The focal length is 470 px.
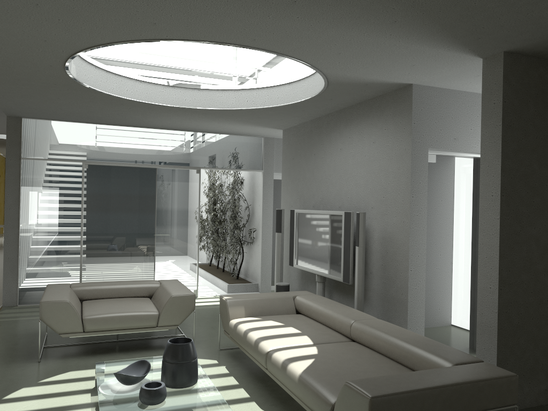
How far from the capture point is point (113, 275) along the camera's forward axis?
7.25 m

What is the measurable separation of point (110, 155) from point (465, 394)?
20.1 feet

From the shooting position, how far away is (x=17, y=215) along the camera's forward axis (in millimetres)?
6789

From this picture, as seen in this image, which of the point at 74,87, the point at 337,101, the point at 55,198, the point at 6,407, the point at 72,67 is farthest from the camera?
the point at 55,198

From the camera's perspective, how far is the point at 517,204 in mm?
3598

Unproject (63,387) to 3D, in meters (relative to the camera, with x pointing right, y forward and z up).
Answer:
(-1.70, 3.85, -1.48)

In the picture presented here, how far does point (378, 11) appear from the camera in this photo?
2867mm

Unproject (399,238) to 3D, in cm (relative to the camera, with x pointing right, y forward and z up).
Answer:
(123, 464, -32)

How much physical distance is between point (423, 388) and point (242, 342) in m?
1.99

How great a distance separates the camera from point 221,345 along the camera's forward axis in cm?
510

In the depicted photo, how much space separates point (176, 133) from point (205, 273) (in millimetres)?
3147

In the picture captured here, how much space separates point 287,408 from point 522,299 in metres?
1.97

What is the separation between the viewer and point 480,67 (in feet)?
13.0

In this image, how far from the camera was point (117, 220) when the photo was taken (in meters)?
7.26

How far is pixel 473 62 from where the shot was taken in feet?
12.5

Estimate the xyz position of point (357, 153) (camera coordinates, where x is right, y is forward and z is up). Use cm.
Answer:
(95, 539, 59)

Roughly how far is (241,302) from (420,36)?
9.56 ft

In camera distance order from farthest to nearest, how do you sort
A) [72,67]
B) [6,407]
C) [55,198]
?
[55,198], [72,67], [6,407]

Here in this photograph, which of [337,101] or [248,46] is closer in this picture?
[248,46]

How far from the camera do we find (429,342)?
3308 millimetres

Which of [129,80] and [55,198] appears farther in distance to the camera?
[55,198]

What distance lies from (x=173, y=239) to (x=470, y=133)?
4.73 meters

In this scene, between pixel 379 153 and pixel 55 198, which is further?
pixel 55 198
